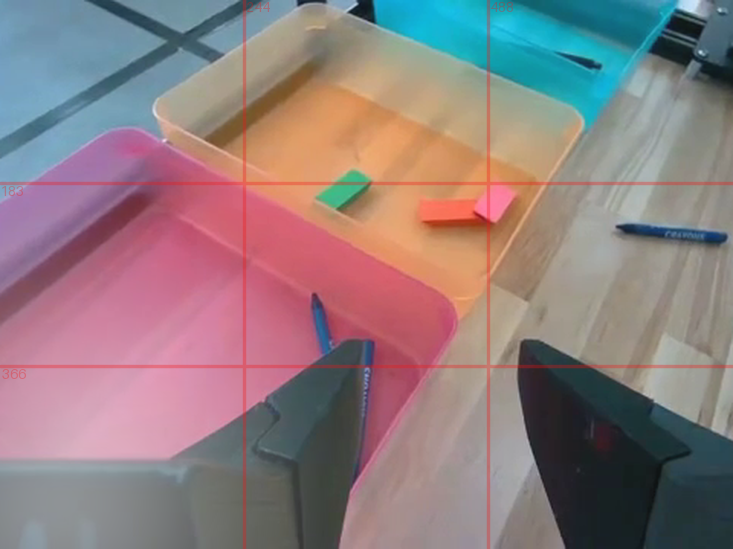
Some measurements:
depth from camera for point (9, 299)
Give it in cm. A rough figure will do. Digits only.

32

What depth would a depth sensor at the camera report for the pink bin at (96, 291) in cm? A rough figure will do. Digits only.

33

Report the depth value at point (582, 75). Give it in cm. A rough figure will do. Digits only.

39

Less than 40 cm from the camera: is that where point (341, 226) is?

yes

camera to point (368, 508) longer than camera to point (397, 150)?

no

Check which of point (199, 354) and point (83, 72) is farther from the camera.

point (83, 72)

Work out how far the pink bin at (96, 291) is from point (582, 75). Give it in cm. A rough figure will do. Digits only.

40

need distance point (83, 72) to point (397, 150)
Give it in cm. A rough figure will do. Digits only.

184

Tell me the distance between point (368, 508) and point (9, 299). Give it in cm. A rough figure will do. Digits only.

25

